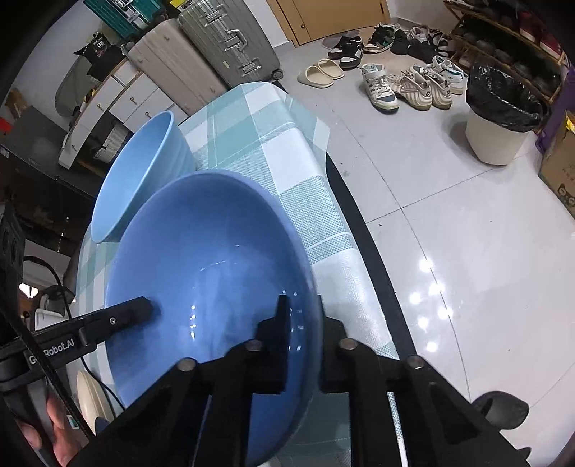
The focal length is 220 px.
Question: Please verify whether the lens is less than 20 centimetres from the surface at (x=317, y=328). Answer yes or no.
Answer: Yes.

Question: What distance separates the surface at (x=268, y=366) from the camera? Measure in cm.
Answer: About 6.9 centimetres.

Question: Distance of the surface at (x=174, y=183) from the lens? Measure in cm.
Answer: About 12.4 centimetres.

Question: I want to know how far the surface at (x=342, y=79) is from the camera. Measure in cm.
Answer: About 86.2 centimetres.

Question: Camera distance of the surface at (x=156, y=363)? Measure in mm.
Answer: About 132 millimetres.

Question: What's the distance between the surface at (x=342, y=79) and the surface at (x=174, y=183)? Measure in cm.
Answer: About 114.0 centimetres.

